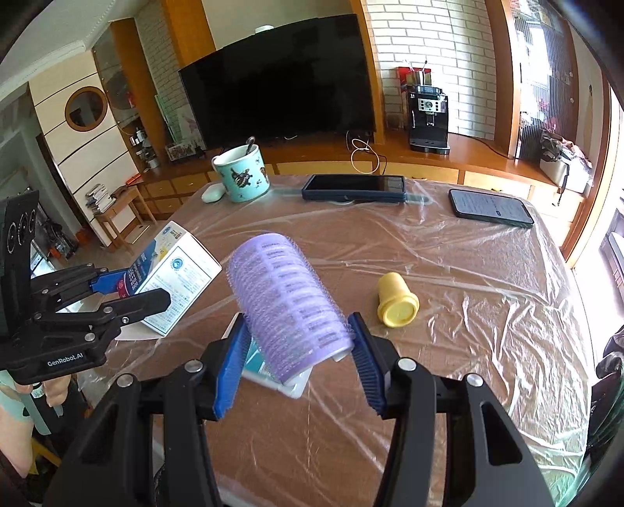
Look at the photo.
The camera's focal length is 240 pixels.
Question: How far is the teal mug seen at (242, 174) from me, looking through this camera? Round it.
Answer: 37 centimetres

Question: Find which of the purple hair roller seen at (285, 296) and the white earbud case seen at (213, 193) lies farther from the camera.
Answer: the white earbud case

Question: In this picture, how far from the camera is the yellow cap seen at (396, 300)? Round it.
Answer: 18 centimetres

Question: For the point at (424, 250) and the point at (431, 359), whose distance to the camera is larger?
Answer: the point at (424, 250)

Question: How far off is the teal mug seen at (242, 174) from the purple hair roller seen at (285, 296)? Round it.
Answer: 33 centimetres

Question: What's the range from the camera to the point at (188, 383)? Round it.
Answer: 7 centimetres

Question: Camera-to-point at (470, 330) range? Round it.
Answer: 17 centimetres

